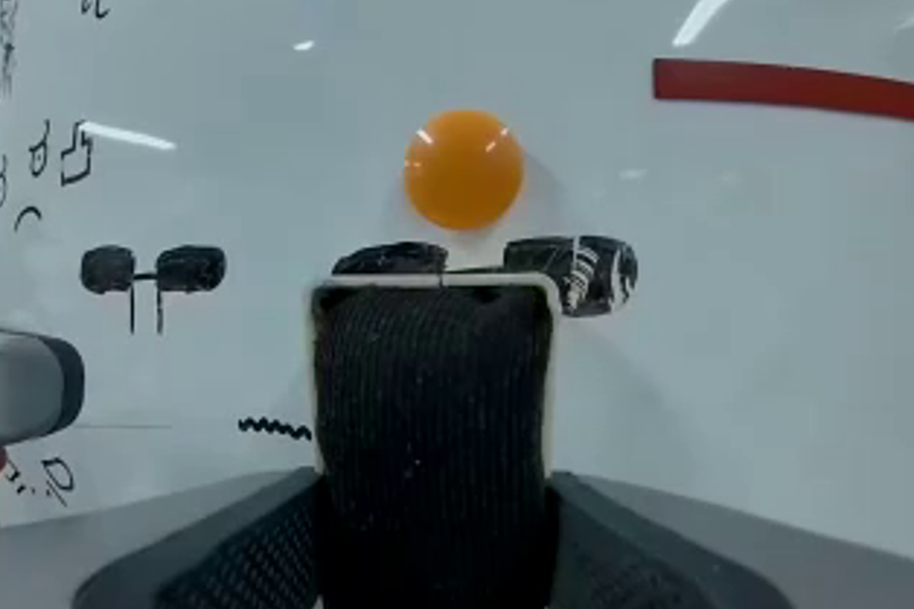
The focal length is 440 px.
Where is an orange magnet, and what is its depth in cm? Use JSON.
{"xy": [464, 170], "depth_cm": 10.3}
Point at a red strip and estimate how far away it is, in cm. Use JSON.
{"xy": [676, 77], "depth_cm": 9.8}
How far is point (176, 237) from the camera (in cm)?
13.8
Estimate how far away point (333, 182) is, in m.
0.122
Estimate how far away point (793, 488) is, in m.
0.091
